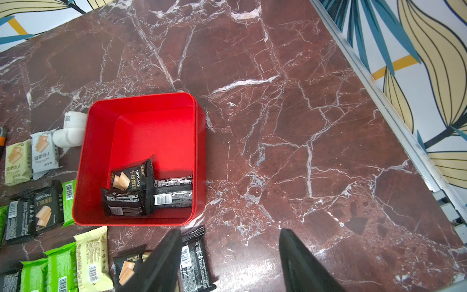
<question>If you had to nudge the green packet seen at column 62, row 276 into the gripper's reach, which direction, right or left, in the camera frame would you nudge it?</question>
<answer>right</answer>
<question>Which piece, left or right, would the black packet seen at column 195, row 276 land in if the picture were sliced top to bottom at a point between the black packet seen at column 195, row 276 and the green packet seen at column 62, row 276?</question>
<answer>right</answer>
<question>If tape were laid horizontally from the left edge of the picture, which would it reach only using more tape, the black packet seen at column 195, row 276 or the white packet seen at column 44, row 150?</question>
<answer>the black packet</answer>
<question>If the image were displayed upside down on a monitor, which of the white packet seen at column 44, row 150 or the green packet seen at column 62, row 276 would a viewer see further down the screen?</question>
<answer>the white packet</answer>
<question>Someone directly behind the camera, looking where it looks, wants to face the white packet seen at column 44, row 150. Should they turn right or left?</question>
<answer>left</answer>
